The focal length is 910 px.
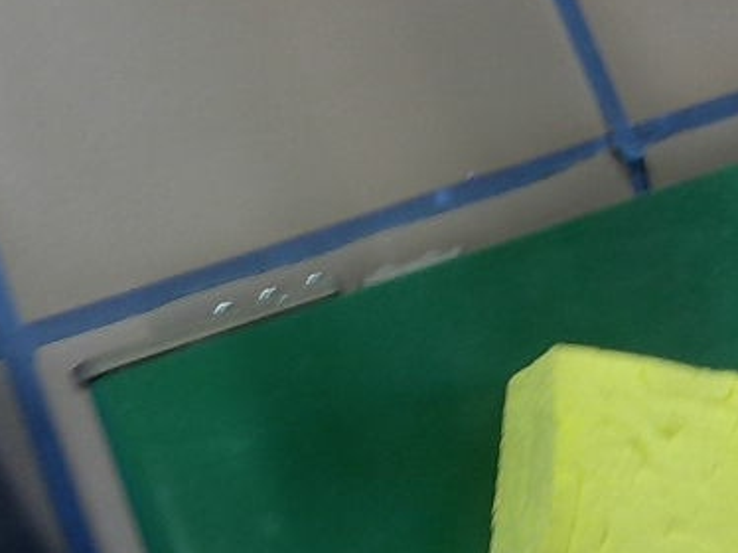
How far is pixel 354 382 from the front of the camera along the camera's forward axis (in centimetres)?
27.0

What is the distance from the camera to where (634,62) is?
381 millimetres

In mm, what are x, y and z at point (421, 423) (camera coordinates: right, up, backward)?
(15, -44, -268)

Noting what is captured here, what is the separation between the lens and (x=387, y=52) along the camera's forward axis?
0.386m

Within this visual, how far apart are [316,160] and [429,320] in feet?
0.395

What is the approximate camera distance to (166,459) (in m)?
0.261

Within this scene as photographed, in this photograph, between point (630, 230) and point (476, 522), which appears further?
point (630, 230)

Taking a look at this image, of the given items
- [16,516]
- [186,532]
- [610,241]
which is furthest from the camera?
[16,516]

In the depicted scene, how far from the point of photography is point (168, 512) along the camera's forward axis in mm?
258

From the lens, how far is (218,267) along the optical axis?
358 millimetres

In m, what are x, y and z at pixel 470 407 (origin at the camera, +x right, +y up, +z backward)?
(0.030, -0.039, -0.270)

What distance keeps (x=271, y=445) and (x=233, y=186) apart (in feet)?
0.453

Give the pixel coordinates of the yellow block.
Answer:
(646,488)

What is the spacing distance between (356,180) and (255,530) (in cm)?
15.8

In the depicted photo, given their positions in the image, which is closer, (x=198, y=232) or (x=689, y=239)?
(x=689, y=239)

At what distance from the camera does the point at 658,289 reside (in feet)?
0.920

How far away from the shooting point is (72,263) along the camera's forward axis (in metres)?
0.364

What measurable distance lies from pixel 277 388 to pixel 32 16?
21.3cm
